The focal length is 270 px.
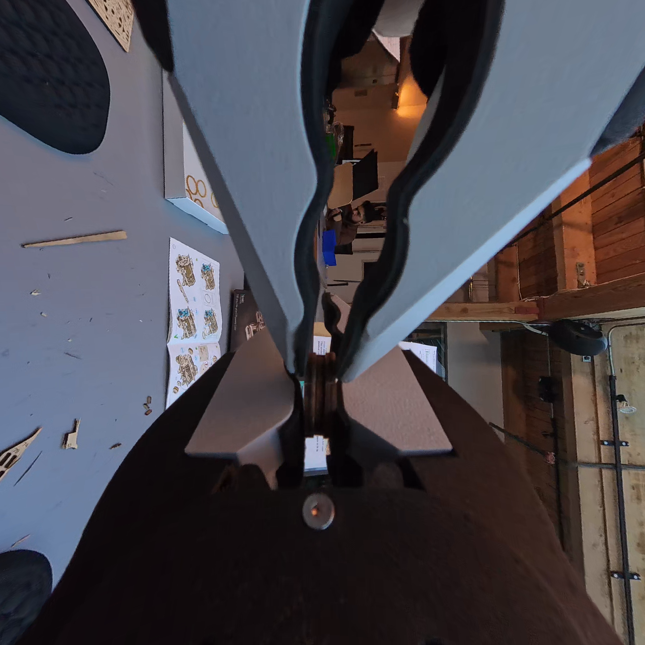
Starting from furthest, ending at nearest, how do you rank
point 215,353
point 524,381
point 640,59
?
point 524,381
point 215,353
point 640,59

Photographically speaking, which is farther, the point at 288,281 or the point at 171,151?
the point at 171,151

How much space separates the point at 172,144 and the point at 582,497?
3997 millimetres

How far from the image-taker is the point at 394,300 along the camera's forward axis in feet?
0.17

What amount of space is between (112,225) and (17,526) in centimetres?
28.0

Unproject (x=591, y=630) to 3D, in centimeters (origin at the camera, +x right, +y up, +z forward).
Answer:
(4.0, -4.6, 4.0)

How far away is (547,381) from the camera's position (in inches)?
130.67

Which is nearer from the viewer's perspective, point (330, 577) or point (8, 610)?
point (330, 577)

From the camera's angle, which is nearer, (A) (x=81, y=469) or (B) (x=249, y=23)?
(B) (x=249, y=23)

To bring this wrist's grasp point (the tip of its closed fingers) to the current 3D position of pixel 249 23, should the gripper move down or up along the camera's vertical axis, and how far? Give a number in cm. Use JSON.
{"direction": "up", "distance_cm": 2.6}

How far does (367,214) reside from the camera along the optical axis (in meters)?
4.46

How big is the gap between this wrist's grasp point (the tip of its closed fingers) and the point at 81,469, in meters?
0.30

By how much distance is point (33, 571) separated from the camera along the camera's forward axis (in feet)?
0.68

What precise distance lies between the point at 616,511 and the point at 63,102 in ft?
13.99

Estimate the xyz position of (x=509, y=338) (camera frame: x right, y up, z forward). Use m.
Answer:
(2.760, -0.236, 3.995)

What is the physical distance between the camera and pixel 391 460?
64 millimetres

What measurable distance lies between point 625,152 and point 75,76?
13.017 ft

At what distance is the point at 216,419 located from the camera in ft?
0.23

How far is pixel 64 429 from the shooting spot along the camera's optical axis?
0.810ft

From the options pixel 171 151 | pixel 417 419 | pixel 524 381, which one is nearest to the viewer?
pixel 417 419

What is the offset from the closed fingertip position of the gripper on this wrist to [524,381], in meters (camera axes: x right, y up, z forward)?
(2.890, -0.856, 3.715)

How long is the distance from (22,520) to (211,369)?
11.02 inches

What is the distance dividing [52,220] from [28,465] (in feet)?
0.68

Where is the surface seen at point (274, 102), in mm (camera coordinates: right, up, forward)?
(-7, 32, 39)

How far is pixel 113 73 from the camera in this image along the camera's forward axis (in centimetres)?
29.7

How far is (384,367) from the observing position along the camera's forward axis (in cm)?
8.9

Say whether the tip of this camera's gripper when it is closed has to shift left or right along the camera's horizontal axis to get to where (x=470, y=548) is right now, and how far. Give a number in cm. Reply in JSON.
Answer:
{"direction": "right", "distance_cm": 2.6}
